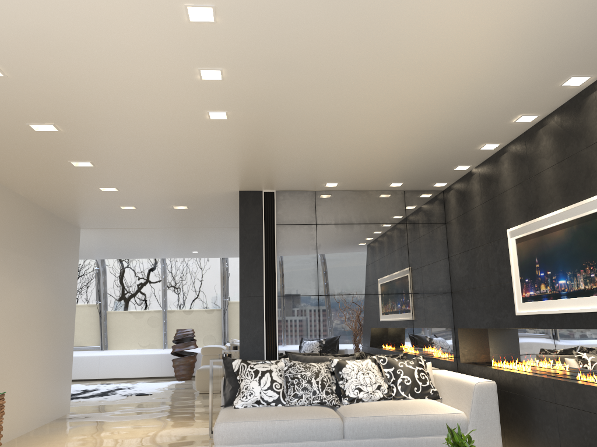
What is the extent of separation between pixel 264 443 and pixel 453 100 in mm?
3303

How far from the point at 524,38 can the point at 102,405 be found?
835cm

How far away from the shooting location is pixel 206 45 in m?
3.10

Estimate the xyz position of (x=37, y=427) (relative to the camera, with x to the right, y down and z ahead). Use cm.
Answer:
(-344, 269, 681)

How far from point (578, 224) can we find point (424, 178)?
235 centimetres

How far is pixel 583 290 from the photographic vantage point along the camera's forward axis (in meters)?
3.82

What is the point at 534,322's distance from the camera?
4509 millimetres

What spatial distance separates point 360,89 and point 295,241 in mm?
2917

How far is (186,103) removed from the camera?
12.8 feet

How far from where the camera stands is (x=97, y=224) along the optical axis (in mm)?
8233

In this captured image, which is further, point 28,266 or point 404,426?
point 28,266

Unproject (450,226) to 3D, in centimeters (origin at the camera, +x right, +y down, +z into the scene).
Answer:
(188, 3, 641)

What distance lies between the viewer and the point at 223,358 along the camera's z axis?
18.5 ft

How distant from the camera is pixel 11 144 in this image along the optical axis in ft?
15.3

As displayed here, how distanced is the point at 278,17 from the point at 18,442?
18.7 feet

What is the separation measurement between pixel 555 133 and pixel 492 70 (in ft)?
3.50

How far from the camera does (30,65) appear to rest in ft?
10.8

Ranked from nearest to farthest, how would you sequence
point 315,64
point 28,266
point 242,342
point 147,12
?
1. point 147,12
2. point 315,64
3. point 242,342
4. point 28,266

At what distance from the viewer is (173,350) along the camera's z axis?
12.6 metres

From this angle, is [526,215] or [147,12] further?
[526,215]

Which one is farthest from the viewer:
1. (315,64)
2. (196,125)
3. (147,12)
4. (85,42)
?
(196,125)

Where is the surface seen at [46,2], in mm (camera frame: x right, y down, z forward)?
(-1297, -1138, 2659)

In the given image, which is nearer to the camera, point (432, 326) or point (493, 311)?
point (493, 311)
